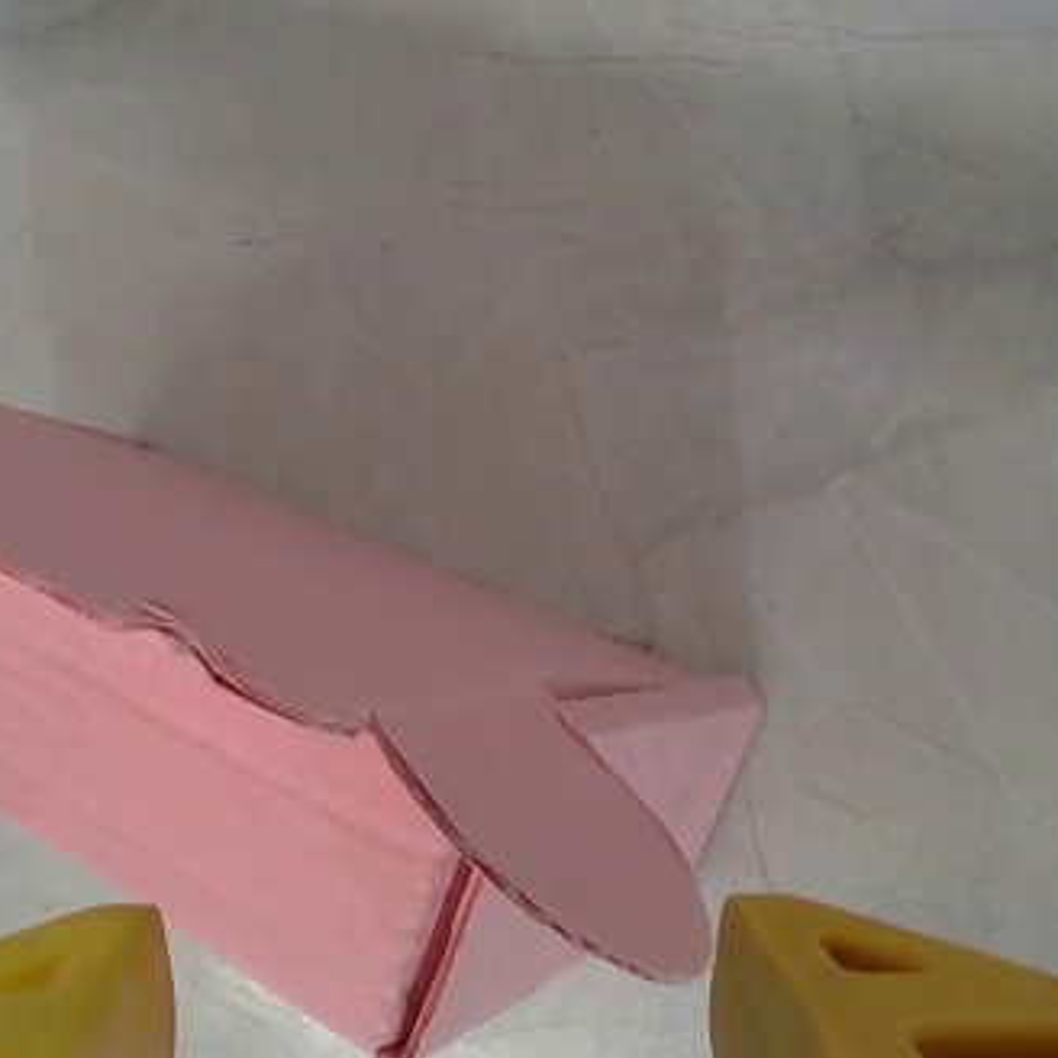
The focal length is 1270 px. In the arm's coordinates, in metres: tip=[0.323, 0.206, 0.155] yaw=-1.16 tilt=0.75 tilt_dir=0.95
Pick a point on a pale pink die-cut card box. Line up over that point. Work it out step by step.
Pale pink die-cut card box: at (114, 659)
Spot straight below the gripper: (788, 814)
Gap right in the image ~ -0.062 m
Gap up in the image ~ 0.025 m
Image right, in the arm's axes = (cos(yaw), sin(yaw)) = (cos(-1.16), sin(-1.16)) = (0.399, -0.917)
Image up, in the arm's axes = (-sin(yaw), cos(yaw)) = (0.917, 0.399)
Move = gap right * image right + gap up * image up = -0.062 * (0.399, -0.917) + 0.025 * (0.917, 0.399) = (-0.002, 0.067) m
Target = tip + move = (0.323, 0.206) + (-0.002, 0.067) = (0.321, 0.273) m
Length of the move = sqrt((-0.002)**2 + 0.067**2) = 0.067 m
Lined up already (within 0.02 m)? 0.067 >= 0.02, so no
